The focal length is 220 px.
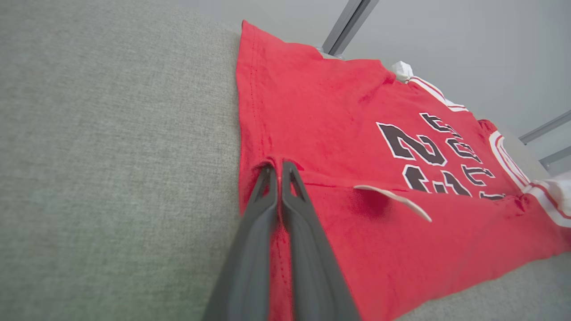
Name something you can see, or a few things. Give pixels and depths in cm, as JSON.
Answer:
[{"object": "garment", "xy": [338, 120], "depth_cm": 19.6}]

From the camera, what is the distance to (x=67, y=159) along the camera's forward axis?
102mm

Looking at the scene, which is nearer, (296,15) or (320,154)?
(320,154)

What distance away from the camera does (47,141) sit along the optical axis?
0.338ft

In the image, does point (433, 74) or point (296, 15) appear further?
point (433, 74)

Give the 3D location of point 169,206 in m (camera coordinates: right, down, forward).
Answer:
(-0.056, 0.026, 0.108)

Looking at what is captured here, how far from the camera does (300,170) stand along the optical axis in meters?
0.144

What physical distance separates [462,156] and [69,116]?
0.348 metres

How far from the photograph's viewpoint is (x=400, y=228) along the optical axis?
147mm

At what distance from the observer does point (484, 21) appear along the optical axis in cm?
53.5

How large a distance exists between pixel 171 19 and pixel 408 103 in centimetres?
27.8

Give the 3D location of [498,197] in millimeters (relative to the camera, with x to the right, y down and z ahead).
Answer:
(227, 46, 224)

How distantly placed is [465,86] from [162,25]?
889mm

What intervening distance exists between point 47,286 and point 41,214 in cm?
3.0

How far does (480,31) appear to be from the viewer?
55.6cm

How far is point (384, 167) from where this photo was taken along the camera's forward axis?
0.184 meters

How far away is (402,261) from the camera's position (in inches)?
5.22

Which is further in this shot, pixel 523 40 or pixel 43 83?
pixel 523 40
